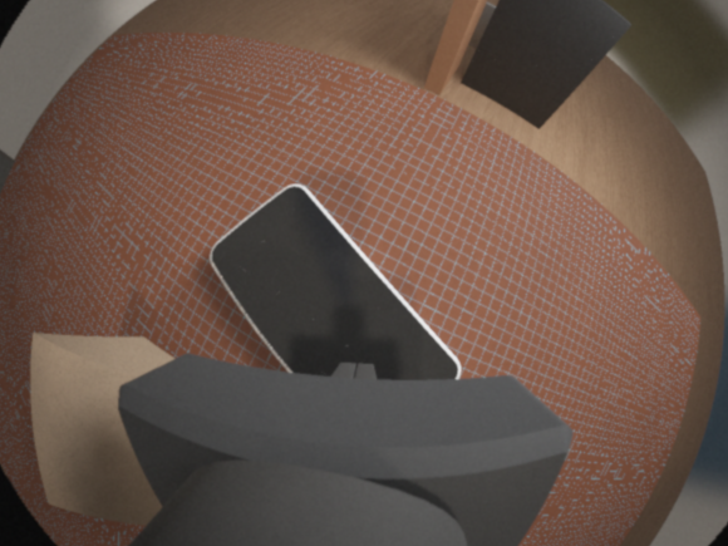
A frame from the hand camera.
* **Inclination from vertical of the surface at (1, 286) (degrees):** 90
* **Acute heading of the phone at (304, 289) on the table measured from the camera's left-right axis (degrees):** 49
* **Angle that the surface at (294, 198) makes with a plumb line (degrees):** 90
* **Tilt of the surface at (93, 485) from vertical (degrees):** 46
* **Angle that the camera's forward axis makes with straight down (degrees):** 11
